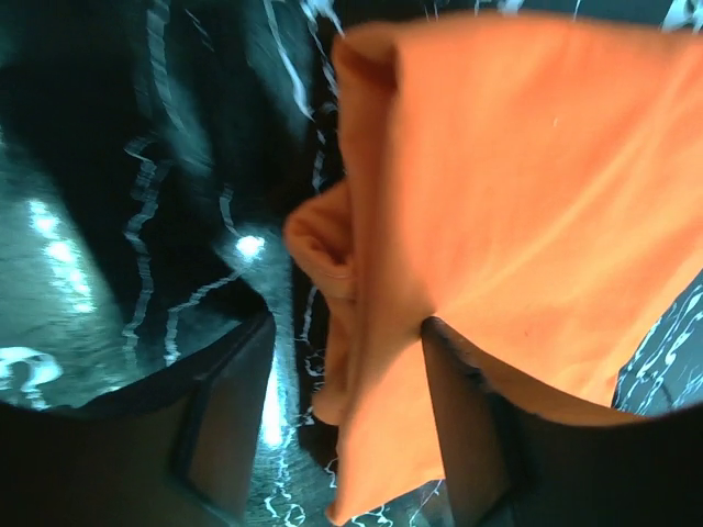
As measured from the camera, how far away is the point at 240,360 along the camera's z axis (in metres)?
0.103

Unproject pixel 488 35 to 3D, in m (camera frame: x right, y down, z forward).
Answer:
(0.037, -0.064, 0.118)

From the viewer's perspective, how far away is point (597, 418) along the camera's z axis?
6.1 cm

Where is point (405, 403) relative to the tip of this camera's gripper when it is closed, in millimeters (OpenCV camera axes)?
(23, 35, 23)

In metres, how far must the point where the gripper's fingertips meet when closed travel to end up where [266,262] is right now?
0.035

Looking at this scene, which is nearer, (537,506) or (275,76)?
(537,506)

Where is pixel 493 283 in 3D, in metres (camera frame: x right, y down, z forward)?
(0.053, 0.006, 0.162)

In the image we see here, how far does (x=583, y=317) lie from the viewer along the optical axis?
202mm

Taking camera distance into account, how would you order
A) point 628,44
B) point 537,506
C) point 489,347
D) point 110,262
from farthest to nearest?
point 489,347
point 628,44
point 110,262
point 537,506

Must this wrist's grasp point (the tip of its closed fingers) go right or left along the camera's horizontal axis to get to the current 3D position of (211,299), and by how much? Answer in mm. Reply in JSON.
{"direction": "left", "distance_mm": 44}

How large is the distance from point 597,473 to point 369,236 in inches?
3.52

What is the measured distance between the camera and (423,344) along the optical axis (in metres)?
0.147

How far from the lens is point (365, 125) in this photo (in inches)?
4.67

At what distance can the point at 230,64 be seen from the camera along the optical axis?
0.343 ft

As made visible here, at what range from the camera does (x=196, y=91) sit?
104mm

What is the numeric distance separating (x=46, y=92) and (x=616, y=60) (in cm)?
16.6

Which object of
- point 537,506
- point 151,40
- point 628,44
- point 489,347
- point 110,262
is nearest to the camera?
point 537,506

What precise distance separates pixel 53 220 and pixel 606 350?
248mm

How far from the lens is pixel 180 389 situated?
79 millimetres

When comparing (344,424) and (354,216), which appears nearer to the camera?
(354,216)

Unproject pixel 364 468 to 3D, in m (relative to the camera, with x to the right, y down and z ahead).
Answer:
(0.005, 0.088, 0.186)

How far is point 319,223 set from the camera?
5.22 inches

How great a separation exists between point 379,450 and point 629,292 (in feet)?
0.471

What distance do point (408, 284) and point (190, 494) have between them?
0.278 feet

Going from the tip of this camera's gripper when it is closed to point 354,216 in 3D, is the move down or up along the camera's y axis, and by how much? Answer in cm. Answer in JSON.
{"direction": "up", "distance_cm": 3.4}

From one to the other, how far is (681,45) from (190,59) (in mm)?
166

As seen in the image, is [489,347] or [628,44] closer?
[628,44]
